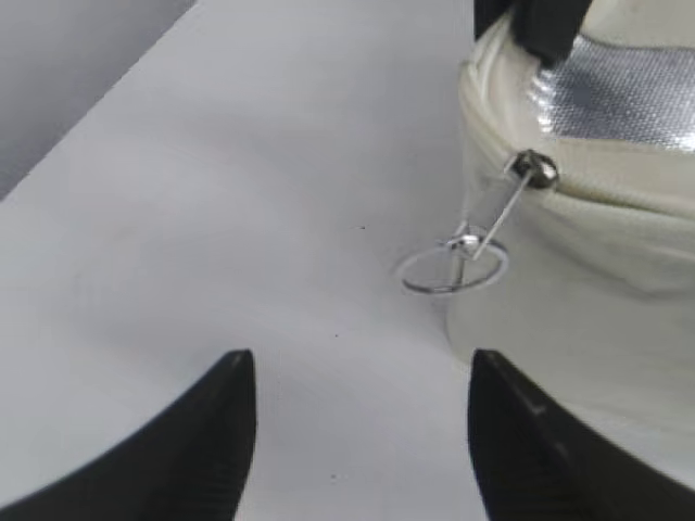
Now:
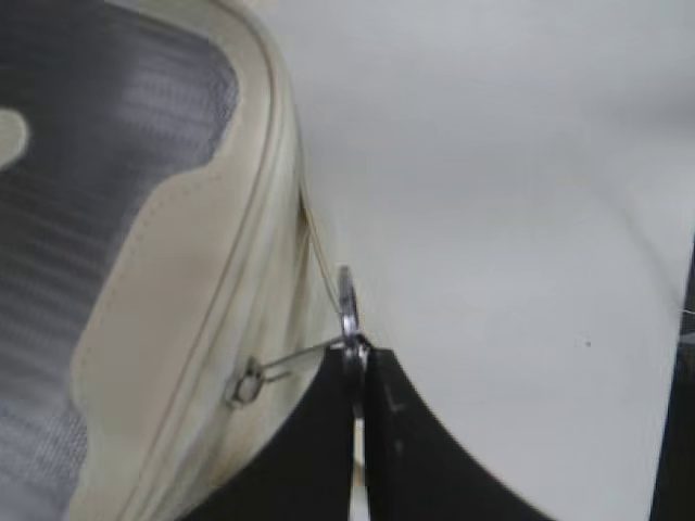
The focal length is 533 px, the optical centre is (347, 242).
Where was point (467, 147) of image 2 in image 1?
out of view
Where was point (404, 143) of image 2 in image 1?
out of view
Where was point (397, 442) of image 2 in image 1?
on the gripper
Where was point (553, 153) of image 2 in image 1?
out of view
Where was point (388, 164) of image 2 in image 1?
out of view
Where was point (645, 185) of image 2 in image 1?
out of view
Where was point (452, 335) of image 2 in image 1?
out of view
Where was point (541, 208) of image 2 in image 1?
out of view
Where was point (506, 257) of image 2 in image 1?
out of view
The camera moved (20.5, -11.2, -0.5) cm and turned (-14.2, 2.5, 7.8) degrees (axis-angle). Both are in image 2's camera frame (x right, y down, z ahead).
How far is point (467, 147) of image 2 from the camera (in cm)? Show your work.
In image 1: out of view, so can't triangulate
Estimated depth: about 28.8 cm
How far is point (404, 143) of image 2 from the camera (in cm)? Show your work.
In image 1: out of view, so can't triangulate
Estimated depth: about 29.3 cm
